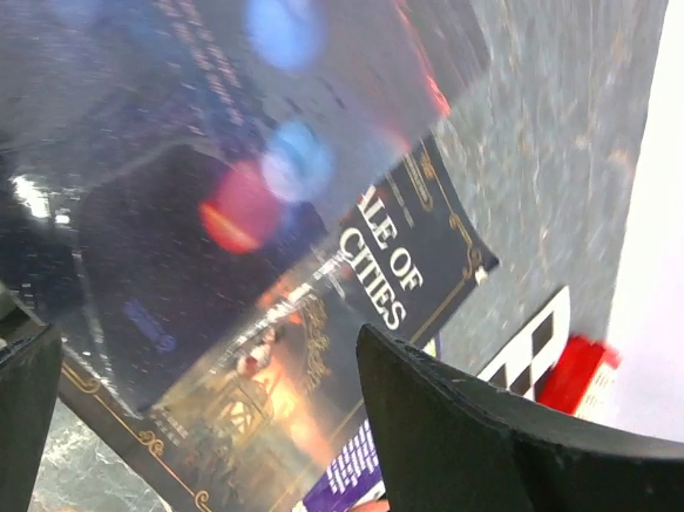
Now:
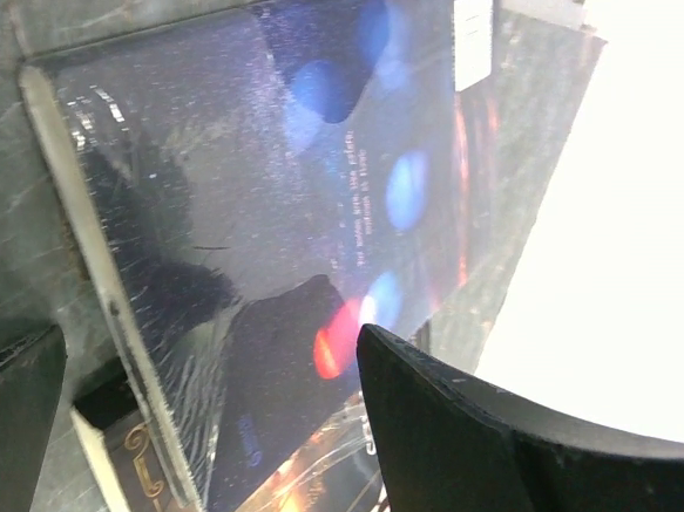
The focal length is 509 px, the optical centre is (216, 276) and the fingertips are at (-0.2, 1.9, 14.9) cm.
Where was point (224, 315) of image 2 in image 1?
[56, 210]
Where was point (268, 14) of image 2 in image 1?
out of view
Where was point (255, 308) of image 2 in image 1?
[94, 196]
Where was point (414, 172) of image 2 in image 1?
out of view
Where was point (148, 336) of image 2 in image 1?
out of view
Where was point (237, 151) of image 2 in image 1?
out of view
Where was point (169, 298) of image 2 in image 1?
out of view
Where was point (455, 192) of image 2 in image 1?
[378, 2]
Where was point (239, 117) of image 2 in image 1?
out of view
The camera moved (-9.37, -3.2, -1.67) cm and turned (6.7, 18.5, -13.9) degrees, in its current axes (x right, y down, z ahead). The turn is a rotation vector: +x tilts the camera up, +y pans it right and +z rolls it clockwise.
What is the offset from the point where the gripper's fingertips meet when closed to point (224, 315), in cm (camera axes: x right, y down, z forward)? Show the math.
In image 1: (56, 210)
Lens distortion: small
With the camera's turn undone = (56, 210) rotated by (-6.7, -18.5, 13.9) degrees = (-129, 200)
Parallax in x = -129 − 224 = -353 px
Pixels from centre = -129 − 216 = -345 px
Depth = (focal length × move right − pixels from centre × move ahead) ÷ parallax = (509 × (-9.37) − (-345) × (-1.67)) ÷ (-353) = (-4769.33 − 576.15) ÷ (-353) = -5345.48 ÷ (-353) = 15.1 cm
Right of the camera = (x − centre x) × depth ÷ focal length = (224 − 216) × 15.1 ÷ 509 = 0.2 cm
Down from the camera = (y − centre y) × depth ÷ focal length = (315 − 276) × 15.1 ÷ 509 = 1.2 cm
From the fingertips = (right, down, depth) − fingertips = (0.2, 1.2, 15.1) − (-0.2, 1.9, 14.9) = (0.4, -0.7, 0.2) cm
Between the fingers? maybe
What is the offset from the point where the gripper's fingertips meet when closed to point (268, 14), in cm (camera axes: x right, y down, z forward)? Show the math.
In image 1: out of view, so can't triangulate
Depth by eye ≈ 14.0 cm
Right of the camera = (x − centre x) × depth ÷ focal length = (268 − 216) × 14.0 ÷ 509 = 1.4 cm
Down from the camera = (y − centre y) × depth ÷ focal length = (14 − 276) × 14.0 ÷ 509 = -7.2 cm
From the fingertips = (right, down, depth) − fingertips = (1.4, -7.2, 14.0) − (-0.2, 1.9, 14.9) = (1.6, -9.1, -0.9) cm
Between the fingers? no
